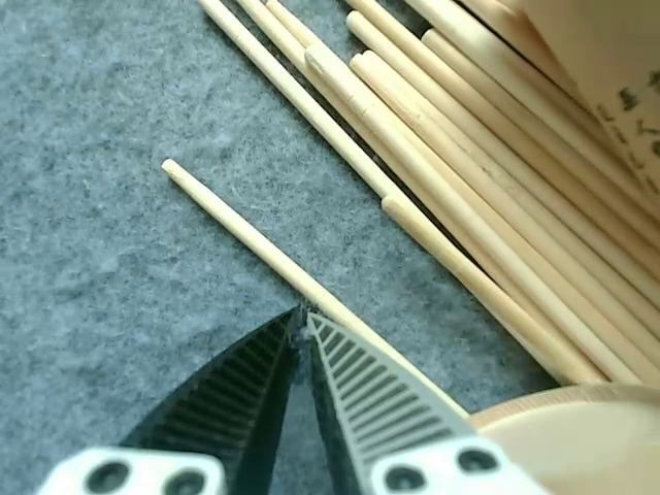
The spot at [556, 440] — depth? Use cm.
I'd estimate 11.1 cm.

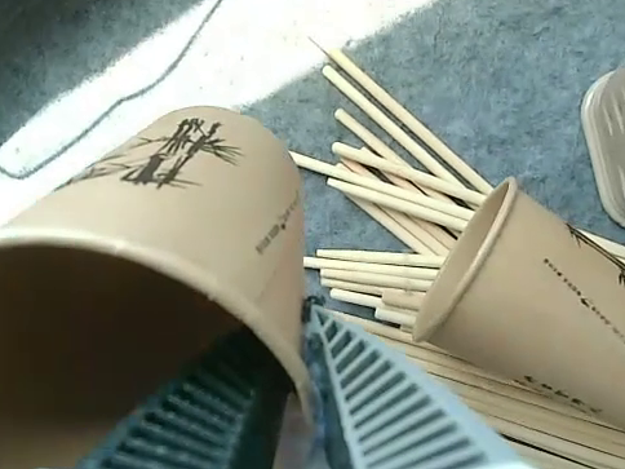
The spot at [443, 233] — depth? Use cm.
I'd estimate 28.2 cm.

